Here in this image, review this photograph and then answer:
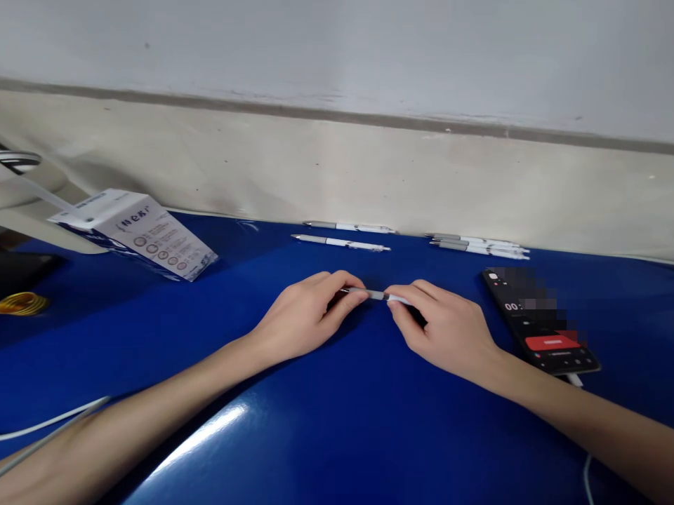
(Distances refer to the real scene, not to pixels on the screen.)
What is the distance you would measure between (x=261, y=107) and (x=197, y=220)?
0.803 ft

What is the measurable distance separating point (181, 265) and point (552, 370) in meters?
0.414

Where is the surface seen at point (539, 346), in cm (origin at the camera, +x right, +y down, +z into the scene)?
(21.2, 13.1, 20.8)

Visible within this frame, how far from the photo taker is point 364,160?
0.786 feet

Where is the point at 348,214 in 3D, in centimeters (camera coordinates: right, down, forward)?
(1.8, -7.6, 33.4)

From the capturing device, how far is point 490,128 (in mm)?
188

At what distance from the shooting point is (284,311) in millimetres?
208

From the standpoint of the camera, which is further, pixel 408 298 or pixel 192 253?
pixel 192 253

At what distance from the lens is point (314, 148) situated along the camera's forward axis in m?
0.239

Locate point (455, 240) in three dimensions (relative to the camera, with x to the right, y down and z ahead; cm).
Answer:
(18.3, -2.4, 32.1)

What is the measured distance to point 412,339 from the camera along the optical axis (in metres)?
0.204

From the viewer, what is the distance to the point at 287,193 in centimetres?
31.8

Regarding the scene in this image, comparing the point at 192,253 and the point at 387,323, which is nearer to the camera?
the point at 387,323

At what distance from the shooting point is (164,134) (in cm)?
25.9

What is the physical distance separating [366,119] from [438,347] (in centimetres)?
28.7

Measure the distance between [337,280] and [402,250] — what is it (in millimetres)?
138

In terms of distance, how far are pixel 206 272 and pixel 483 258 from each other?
38.2 cm

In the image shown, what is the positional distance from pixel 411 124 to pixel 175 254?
11.74 inches

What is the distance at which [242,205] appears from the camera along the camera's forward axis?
361mm

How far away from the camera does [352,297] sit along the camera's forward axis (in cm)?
22.6
